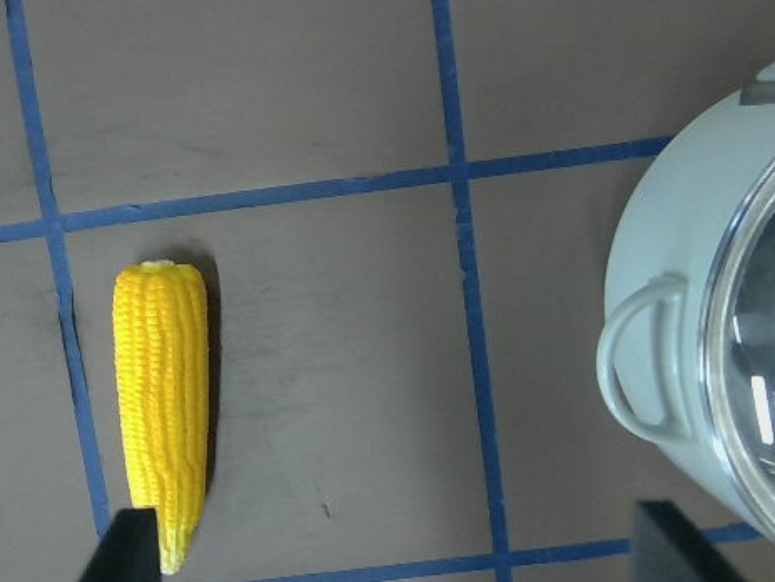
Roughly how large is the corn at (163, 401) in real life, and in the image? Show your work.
True size ≈ 18.4 cm
Edge pixels: (157, 263), (172, 572)
Apparent size = √((172 − 157)² + (572 − 263)²) = 309 px
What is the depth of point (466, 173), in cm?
44.7
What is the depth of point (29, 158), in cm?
45.3
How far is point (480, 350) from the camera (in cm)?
45.9
